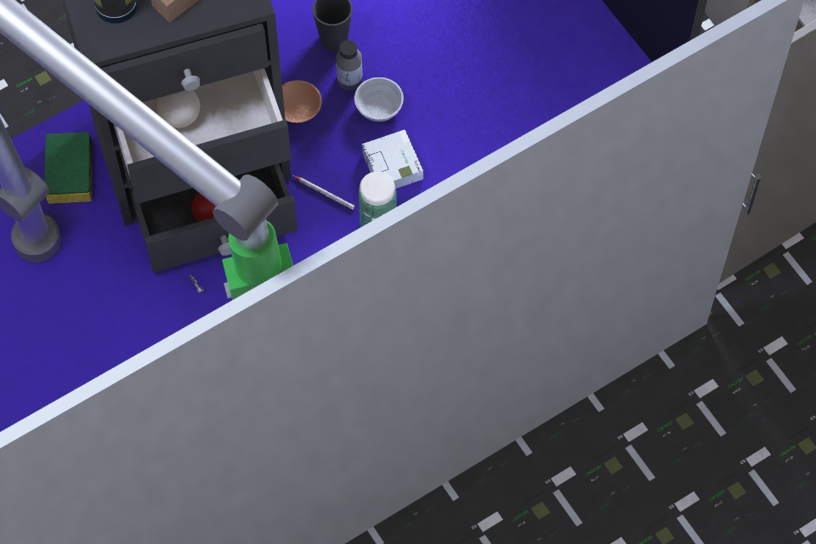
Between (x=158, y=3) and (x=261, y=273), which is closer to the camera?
(x=261, y=273)

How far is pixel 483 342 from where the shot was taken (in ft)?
11.677

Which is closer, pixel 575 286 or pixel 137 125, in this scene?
pixel 137 125

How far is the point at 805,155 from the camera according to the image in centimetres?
392.5

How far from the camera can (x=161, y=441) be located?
3.118 m

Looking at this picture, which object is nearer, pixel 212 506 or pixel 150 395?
pixel 150 395

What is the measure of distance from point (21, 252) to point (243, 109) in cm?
46.0

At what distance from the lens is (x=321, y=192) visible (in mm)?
3610

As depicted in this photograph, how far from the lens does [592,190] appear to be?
3.298 meters

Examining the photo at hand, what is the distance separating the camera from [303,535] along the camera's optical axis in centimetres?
382.3

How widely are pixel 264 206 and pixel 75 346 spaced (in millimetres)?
761

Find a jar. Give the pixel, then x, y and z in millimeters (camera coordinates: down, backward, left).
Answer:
(376,196), at (-120, -3459, 51)

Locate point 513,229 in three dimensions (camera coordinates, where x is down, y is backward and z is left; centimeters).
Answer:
(-6.4, -323.9, -15.8)

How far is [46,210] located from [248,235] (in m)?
0.854

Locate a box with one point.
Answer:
(393,158)

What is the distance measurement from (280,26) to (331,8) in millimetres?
106

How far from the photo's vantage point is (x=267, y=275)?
2956 mm

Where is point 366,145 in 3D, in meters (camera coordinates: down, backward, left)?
(-0.211, -3.620, 0.069)

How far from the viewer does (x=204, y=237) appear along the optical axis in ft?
11.429
